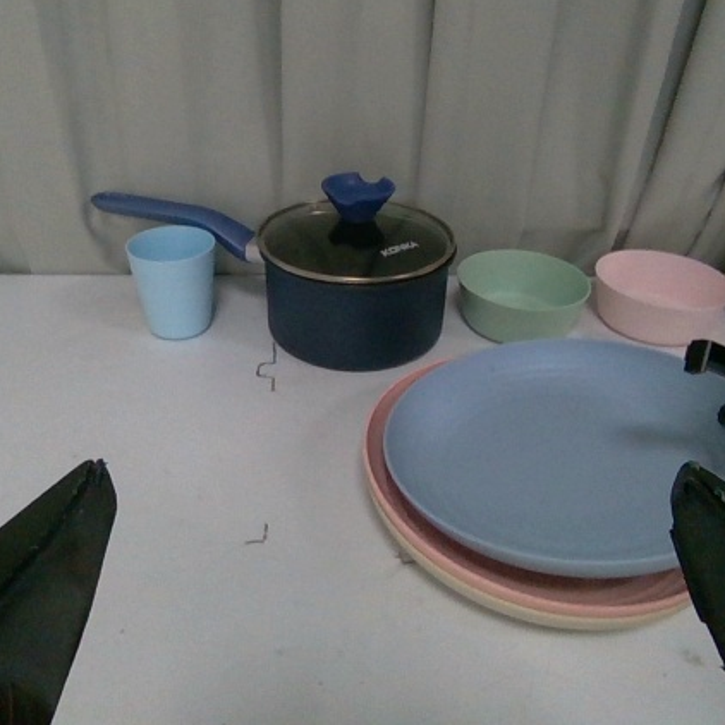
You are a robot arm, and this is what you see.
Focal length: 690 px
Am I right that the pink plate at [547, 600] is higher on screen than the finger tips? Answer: no
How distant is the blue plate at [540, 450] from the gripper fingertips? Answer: 15.0 inches
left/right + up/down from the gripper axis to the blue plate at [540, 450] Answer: 5.5 inches to the right, 9.0 inches down
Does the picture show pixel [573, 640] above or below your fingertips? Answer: below
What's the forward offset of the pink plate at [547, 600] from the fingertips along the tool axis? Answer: 6.1 inches
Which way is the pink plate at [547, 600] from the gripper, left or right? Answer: right
